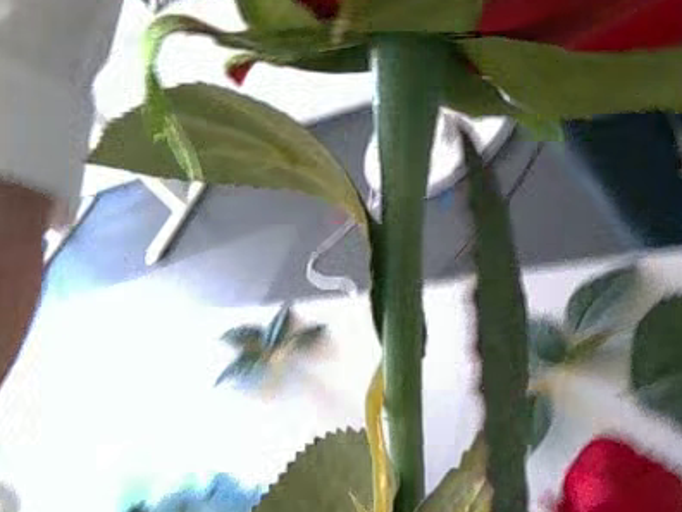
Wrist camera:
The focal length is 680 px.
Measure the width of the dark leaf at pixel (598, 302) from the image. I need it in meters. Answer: 0.032 meters wide.
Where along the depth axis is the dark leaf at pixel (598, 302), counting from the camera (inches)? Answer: 19.0 inches, roughly.
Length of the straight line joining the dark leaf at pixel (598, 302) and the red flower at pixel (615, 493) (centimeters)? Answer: It's about 17.8 centimeters.
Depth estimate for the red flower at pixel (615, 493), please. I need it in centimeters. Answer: Roughly 32.6 centimeters.
